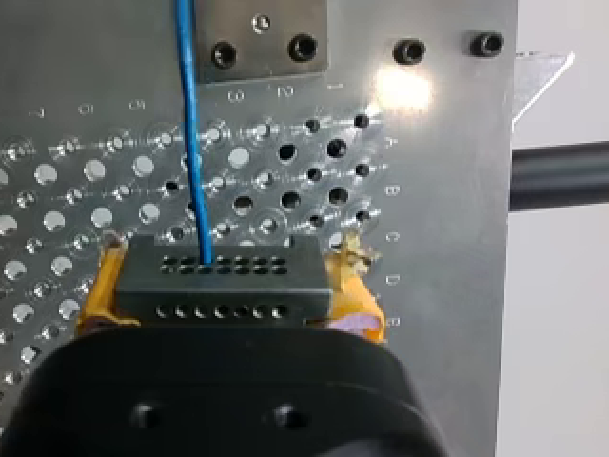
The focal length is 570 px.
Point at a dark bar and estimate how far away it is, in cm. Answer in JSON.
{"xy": [571, 176], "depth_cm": 28.1}
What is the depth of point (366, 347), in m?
0.087
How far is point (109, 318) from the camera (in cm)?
11.1
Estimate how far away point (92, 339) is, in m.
0.086
